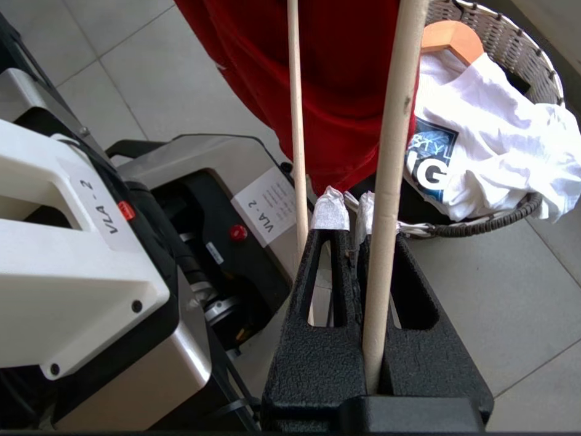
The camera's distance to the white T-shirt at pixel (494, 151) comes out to 514 mm.
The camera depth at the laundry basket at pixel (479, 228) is 460 mm.
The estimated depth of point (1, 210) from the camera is 354 mm.
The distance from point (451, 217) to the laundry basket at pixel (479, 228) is 64 mm.
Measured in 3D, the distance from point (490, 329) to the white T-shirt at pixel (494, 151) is 453 mm.
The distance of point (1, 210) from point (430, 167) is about 479 mm.
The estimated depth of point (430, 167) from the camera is 530 mm.
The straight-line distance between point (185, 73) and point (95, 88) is 254 mm.
